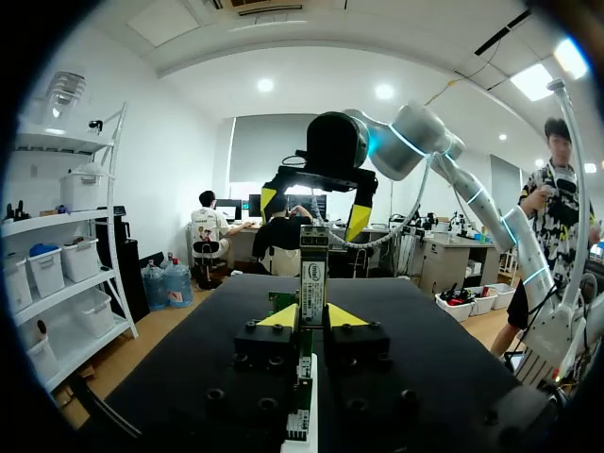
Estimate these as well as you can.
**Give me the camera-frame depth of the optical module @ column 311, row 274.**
around 11.8 cm

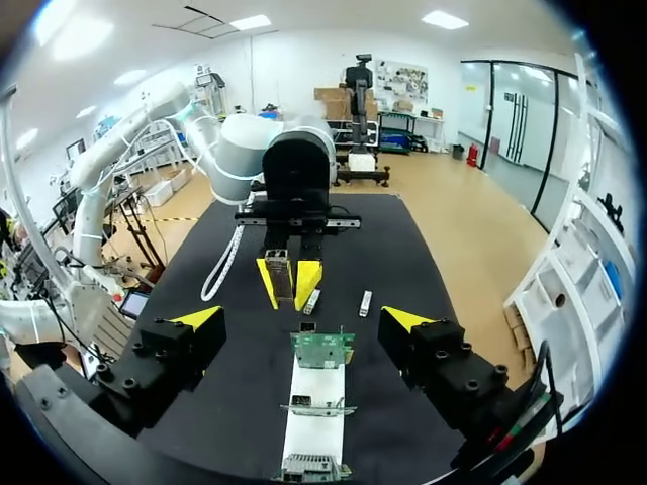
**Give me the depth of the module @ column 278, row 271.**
around 13.5 cm

